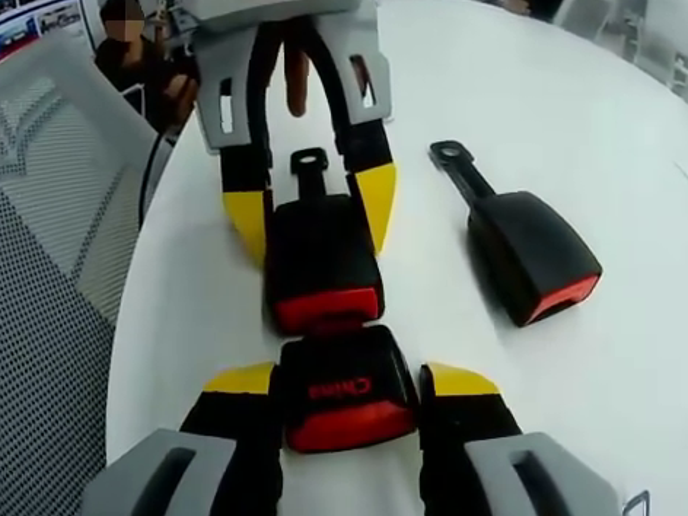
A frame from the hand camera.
From where this photo was taken, how far away is point x=207, y=3, in cm? Roughly is fine. Reply in plain English.
=> Point x=207, y=3 sits about 8 cm away.
Is distance camera to point x=468, y=69 smaller than 19 cm? Answer yes or no.
=> No
Assess if point x=537, y=245 is at a larger distance from the camera than point x=419, y=455. Answer yes or no.
=> Yes
Find the distance between point x=513, y=241 and the camera. In cm, please. Roughly is fine. Reply in plain English.
=> Maybe 13 cm.
Depth of point x=193, y=381 from the viewer, in cm? Roughly is fine. Reply in plain English.
=> Somewhere near 13 cm.
Checking: how far is point x=593, y=267 from my camera right now, in cm? Roughly is fine. Reply in plain English.
=> Looks like 11 cm.
